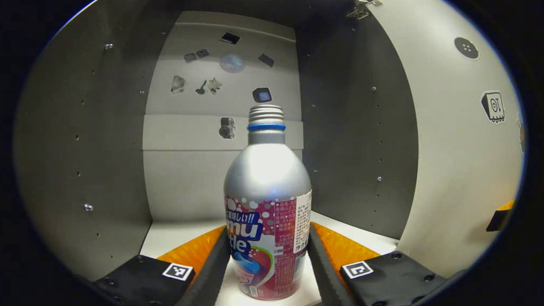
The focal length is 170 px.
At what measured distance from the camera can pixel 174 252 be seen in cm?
8.2

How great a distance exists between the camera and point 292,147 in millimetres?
380

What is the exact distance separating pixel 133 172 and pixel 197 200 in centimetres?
13.6

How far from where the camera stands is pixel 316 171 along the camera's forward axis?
0.354 metres

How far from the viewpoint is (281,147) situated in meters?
0.111

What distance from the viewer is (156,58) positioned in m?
0.239

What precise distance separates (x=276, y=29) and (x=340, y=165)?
45.7 centimetres

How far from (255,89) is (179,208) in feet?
1.058

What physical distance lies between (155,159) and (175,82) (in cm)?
17.6

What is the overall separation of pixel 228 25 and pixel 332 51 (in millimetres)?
282

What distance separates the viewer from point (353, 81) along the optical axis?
0.252 m

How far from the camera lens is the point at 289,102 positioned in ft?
1.261

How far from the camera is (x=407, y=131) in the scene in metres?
0.173

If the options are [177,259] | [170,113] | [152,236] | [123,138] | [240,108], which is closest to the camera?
[177,259]

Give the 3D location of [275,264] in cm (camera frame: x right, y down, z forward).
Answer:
(0.3, 8.6, 9.4)

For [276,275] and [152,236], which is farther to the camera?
[152,236]

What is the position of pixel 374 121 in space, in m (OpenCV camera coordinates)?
(0.159, -0.054, 0.225)

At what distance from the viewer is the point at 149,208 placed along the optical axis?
24.9cm

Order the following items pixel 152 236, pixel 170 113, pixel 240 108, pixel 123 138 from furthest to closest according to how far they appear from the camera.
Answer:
pixel 240 108 > pixel 170 113 > pixel 152 236 > pixel 123 138

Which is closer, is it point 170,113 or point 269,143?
point 269,143

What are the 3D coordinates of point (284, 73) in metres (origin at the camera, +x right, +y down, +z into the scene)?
(0.032, -0.226, 0.384)

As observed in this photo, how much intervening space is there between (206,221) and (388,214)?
32.2cm
